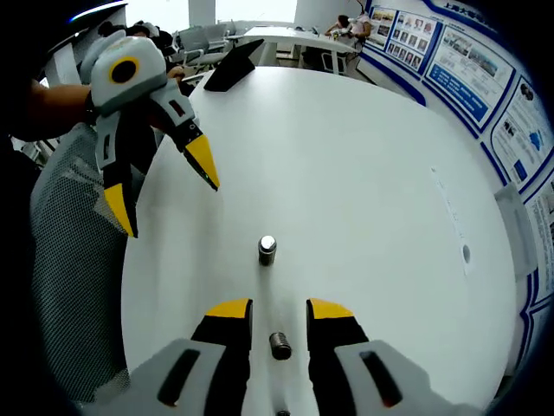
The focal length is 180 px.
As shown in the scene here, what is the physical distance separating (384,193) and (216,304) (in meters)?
0.281

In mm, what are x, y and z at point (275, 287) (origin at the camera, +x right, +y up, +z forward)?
(-5, -77, 183)

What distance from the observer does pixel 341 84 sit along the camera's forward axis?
18.18 inches

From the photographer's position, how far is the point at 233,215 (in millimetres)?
217

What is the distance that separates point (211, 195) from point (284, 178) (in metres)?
0.101

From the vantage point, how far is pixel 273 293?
0.179 m

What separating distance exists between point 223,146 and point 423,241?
357 millimetres

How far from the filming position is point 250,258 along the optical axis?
195mm

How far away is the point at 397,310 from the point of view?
0.573 ft

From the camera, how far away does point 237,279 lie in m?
0.183

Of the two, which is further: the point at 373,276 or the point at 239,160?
the point at 239,160

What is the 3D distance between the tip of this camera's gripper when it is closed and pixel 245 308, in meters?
0.041

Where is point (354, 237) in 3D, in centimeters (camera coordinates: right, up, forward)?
(9.3, -3.0, 21.7)

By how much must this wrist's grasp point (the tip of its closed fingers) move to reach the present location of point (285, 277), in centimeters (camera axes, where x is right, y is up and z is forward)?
(0.1, -0.6, 6.3)

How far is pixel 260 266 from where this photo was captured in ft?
0.630

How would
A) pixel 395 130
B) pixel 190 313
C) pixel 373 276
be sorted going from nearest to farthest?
pixel 190 313, pixel 373 276, pixel 395 130

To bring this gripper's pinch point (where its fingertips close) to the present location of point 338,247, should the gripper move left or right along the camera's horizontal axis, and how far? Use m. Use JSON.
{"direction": "right", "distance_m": 0.065}

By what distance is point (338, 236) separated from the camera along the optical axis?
0.217 m

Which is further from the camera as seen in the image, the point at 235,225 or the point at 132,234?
the point at 235,225

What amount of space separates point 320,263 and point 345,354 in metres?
0.149

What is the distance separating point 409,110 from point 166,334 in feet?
2.835

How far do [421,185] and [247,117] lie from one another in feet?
1.208

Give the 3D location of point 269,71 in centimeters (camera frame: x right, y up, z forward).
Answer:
(-3.5, 46.5, 46.2)

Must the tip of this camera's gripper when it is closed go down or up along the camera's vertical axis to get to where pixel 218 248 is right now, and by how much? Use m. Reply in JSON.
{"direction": "up", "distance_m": 0.024}

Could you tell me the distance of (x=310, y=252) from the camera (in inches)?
8.03

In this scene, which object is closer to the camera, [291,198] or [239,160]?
[291,198]

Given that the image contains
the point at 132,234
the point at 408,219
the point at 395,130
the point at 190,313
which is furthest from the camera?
the point at 395,130
